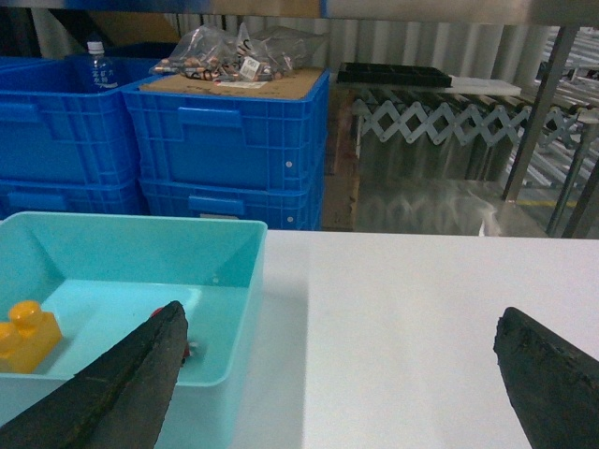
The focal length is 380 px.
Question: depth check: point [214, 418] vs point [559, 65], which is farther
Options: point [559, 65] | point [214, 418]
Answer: point [559, 65]

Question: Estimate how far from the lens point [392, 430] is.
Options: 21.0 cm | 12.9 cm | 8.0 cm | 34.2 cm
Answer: 34.2 cm

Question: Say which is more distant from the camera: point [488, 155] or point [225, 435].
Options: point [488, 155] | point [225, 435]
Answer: point [488, 155]

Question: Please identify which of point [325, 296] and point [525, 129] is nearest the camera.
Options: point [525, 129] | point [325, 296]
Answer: point [325, 296]

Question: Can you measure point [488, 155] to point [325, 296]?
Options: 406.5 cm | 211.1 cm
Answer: 211.1 cm

